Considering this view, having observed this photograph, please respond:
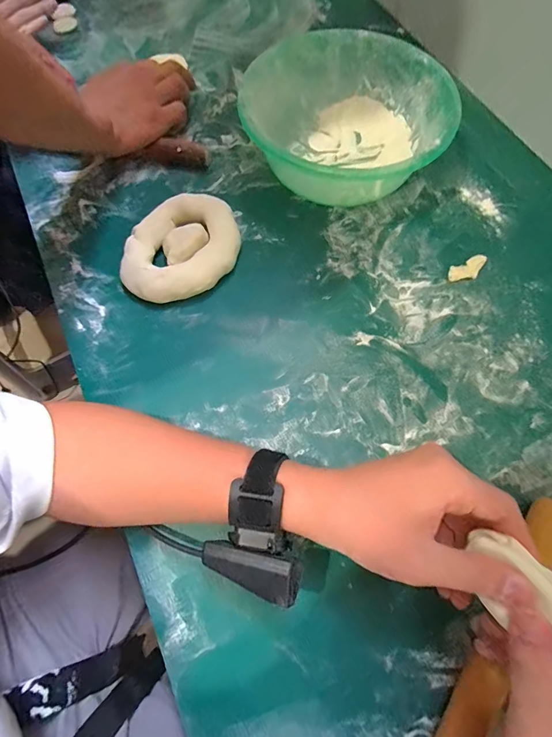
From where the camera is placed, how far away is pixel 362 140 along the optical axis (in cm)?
47.4

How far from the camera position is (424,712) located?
0.265 m

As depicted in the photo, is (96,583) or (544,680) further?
(96,583)

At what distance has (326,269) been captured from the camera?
1.331 ft

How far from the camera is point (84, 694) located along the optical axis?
37.8 cm

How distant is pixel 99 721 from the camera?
1.218 feet

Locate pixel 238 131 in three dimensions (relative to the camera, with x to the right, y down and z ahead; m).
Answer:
(-0.049, -0.313, 0.487)

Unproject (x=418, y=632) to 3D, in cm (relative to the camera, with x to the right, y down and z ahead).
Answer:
(10.8, 20.1, 28.1)

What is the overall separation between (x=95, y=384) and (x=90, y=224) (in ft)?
0.682

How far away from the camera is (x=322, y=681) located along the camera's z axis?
272 mm

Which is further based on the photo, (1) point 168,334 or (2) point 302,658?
(1) point 168,334

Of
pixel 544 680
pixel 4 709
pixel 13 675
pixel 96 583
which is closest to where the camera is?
pixel 544 680

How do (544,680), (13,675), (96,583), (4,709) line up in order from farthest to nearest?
(96,583)
(13,675)
(4,709)
(544,680)

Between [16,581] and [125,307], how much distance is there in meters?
0.307

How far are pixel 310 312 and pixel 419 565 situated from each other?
0.248 metres

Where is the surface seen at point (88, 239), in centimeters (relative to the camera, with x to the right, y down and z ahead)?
(-21.7, -15.0, 42.6)

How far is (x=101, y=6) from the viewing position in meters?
0.599

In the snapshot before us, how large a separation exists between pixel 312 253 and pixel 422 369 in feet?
0.570

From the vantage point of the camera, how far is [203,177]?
460 mm

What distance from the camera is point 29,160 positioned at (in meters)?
0.469

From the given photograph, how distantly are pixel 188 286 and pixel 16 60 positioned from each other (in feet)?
0.639

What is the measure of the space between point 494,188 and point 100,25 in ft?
2.125

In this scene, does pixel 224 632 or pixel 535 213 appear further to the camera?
pixel 535 213
